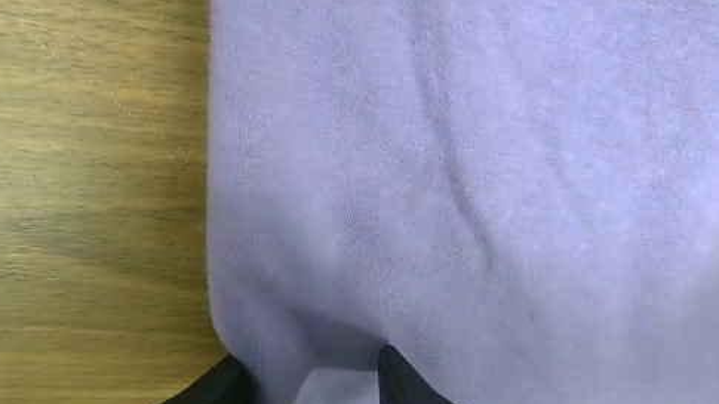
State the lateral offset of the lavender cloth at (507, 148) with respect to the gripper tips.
My estimate is 4 cm to the right.
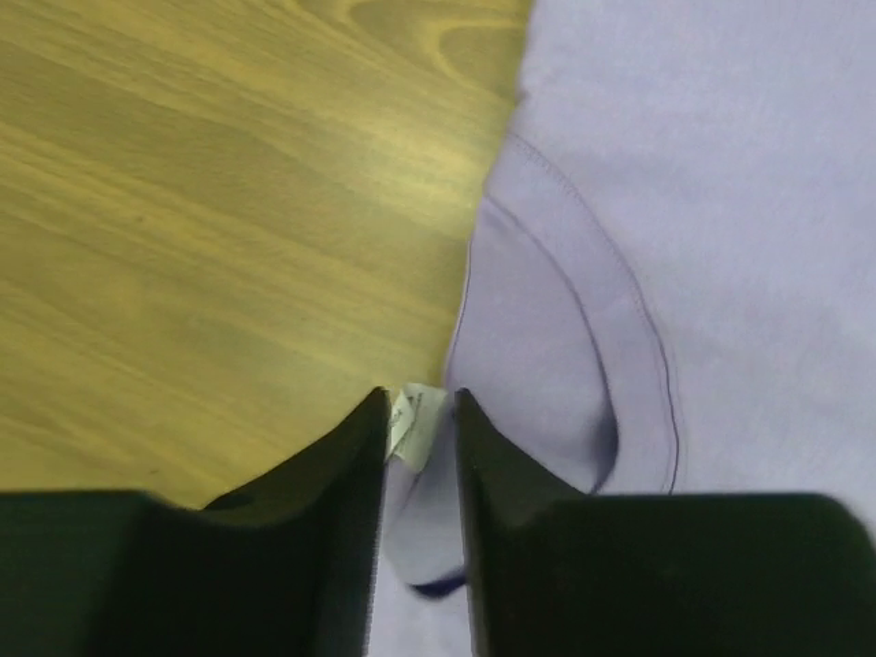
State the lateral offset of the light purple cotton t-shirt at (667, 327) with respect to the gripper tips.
My estimate is 9 cm to the right.
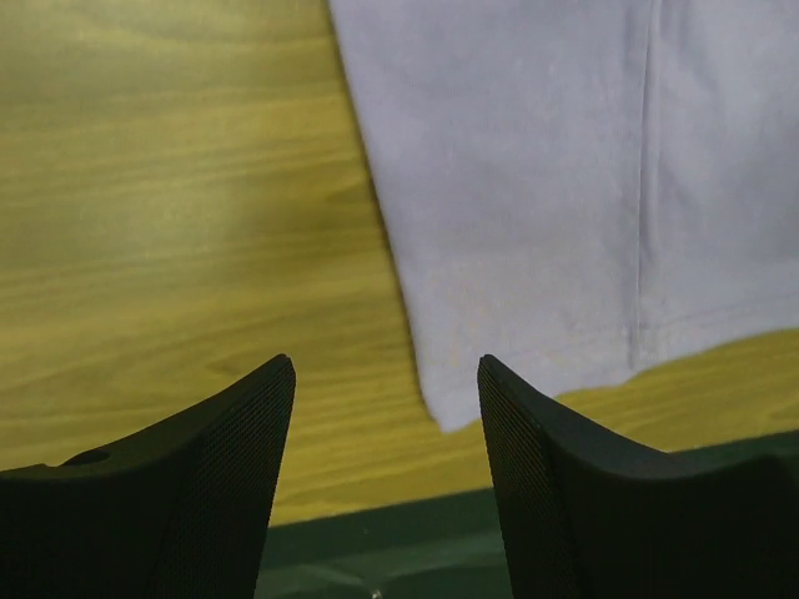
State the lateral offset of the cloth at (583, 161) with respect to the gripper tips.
My estimate is 8 cm to the right.
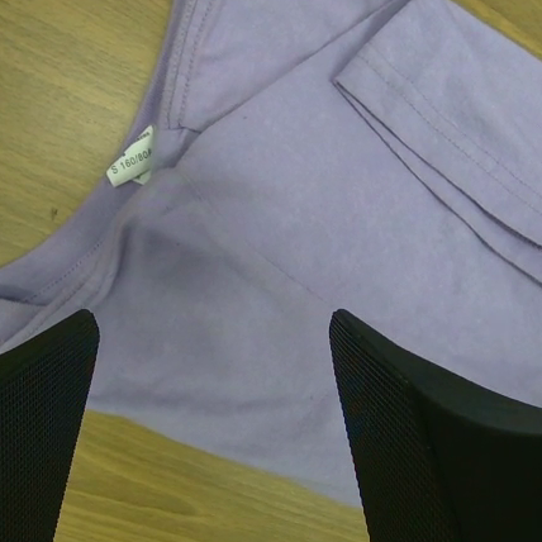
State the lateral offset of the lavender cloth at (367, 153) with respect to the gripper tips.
My estimate is 7 cm to the right.
